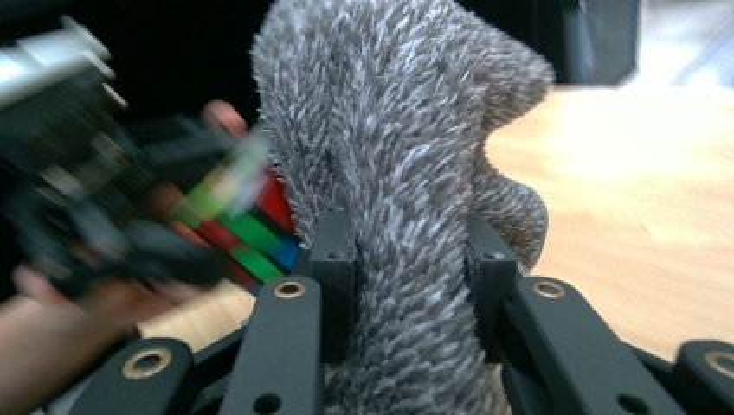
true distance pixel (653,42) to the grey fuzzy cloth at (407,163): 252.5cm
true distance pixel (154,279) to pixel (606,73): 196.7cm
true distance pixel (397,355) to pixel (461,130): 4.8cm
